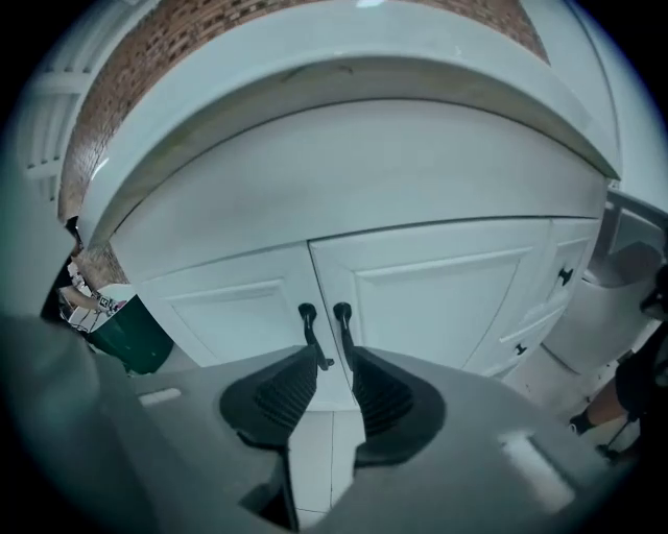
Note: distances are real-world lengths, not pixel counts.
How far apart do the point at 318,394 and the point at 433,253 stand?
360mm

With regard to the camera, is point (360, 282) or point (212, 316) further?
point (212, 316)

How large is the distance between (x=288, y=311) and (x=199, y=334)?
0.184 metres

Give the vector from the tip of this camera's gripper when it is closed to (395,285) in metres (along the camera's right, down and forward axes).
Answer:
(0.062, -0.039, 0.032)

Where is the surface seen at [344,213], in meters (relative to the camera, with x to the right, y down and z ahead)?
(0.007, -0.039, 0.106)

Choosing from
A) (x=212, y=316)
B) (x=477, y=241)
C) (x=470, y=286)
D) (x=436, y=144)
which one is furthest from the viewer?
(x=212, y=316)

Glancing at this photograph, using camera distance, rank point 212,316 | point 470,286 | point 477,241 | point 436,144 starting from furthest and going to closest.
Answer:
point 212,316 > point 470,286 > point 477,241 > point 436,144

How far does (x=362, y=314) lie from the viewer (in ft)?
0.520

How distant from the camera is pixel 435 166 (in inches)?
3.31

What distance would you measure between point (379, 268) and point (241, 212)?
0.387 feet

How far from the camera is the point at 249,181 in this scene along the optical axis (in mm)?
93

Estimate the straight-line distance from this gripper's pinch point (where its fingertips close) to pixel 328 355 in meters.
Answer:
0.117

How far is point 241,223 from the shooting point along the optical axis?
11.0 centimetres

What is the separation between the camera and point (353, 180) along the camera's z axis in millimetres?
94

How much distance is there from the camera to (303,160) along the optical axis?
0.087 m

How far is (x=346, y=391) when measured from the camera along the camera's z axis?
0.282 metres

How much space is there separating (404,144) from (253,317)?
21.3cm

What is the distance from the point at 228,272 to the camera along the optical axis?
0.135 metres

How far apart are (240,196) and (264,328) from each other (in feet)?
0.487

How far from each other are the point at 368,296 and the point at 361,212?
7.9 cm

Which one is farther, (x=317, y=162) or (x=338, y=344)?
(x=338, y=344)

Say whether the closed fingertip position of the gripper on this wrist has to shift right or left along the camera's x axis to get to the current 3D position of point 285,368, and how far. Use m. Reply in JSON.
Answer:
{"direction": "left", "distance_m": 0.018}

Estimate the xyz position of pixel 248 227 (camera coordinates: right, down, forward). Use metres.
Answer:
(-0.066, -0.032, 0.112)

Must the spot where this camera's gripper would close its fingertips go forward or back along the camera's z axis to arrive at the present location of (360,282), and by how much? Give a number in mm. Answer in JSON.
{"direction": "forward", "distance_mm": 31}

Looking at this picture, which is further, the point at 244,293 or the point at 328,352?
the point at 328,352

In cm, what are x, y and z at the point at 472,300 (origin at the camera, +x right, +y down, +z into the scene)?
(16.0, 3.6, 14.8)

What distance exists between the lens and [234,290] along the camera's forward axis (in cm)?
14.7
